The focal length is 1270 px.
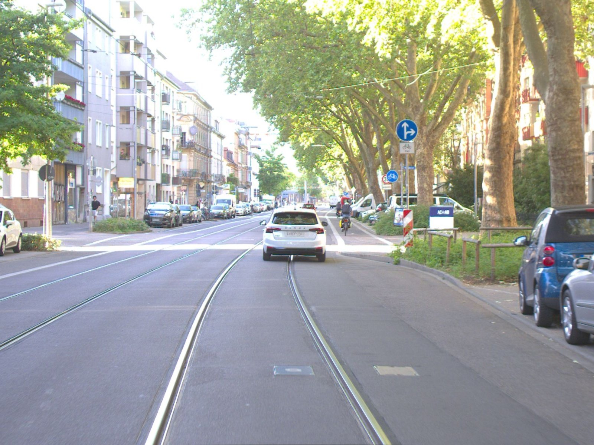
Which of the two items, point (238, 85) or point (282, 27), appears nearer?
point (282, 27)

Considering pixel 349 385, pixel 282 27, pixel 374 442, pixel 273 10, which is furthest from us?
pixel 282 27

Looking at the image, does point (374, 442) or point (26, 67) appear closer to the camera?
point (374, 442)

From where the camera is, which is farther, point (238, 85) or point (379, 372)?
point (238, 85)

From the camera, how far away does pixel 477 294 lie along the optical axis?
23.1 m

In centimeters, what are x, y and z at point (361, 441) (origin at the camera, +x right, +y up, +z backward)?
(42, -143, -834)

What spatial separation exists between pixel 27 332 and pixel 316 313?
4409 mm

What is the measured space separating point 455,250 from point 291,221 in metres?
4.45

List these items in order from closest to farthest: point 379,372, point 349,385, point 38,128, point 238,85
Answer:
point 349,385, point 379,372, point 38,128, point 238,85

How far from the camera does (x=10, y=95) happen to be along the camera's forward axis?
137 feet

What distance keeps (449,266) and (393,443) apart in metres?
22.2

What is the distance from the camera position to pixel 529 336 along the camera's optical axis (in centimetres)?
1552

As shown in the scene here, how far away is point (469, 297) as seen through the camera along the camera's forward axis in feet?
72.0

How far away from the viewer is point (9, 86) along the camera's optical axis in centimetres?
4198

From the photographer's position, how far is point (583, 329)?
1398cm

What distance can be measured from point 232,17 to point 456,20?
15.3 metres

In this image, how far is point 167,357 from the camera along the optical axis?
41.7 feet

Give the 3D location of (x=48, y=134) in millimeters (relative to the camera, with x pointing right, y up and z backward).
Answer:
(-8793, 3121, -45031)

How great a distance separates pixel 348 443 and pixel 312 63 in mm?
58445

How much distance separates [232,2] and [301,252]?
98.7ft

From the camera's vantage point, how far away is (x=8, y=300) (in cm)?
2034

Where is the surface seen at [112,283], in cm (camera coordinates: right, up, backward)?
(-360, -118, -2486)

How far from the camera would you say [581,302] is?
46.3 ft
